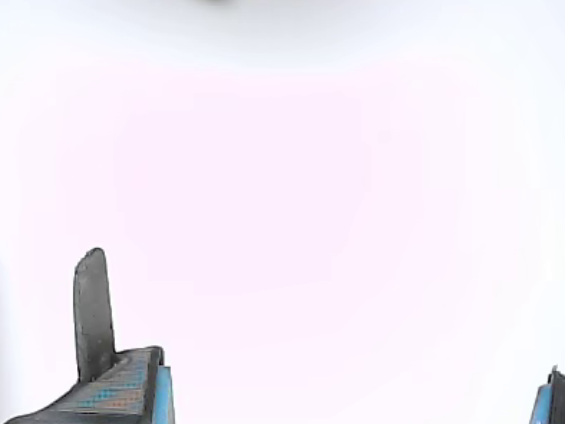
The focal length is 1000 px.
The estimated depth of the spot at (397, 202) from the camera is 377 millimetres.
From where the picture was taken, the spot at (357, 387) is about 341 millimetres away.
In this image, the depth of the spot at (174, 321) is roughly 354 millimetres.
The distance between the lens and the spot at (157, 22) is 419 millimetres.
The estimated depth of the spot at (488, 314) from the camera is 355 millimetres.
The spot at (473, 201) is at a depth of 377 millimetres.
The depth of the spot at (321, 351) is 348 millimetres.
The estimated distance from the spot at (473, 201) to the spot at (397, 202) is 30 millimetres.
